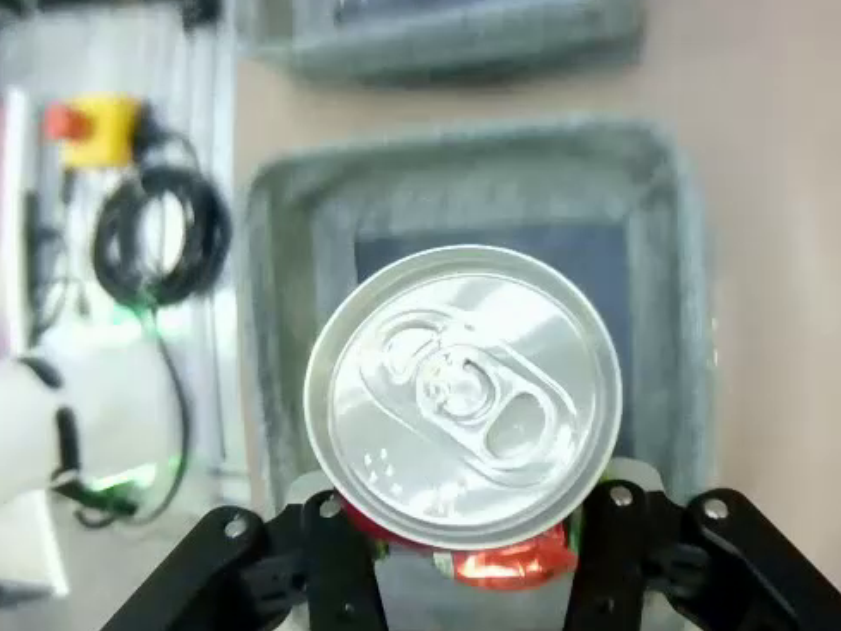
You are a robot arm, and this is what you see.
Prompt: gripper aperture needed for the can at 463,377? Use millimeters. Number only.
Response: 53

